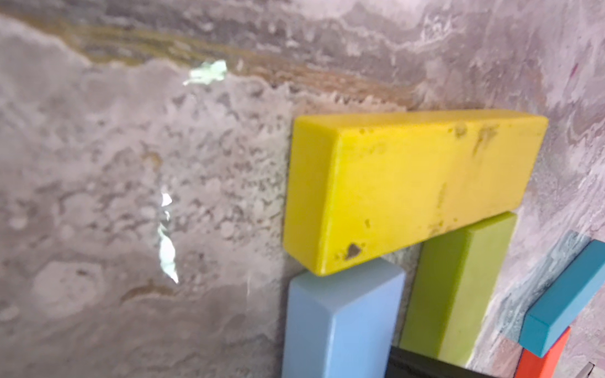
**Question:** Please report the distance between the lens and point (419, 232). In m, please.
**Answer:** 0.094

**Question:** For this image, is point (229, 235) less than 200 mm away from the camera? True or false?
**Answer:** True

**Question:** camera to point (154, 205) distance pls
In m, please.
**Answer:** 0.064

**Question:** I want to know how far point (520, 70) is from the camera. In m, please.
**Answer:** 0.130

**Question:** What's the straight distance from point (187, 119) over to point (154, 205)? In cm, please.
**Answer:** 1.5

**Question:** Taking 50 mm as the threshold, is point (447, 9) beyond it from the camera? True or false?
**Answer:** True

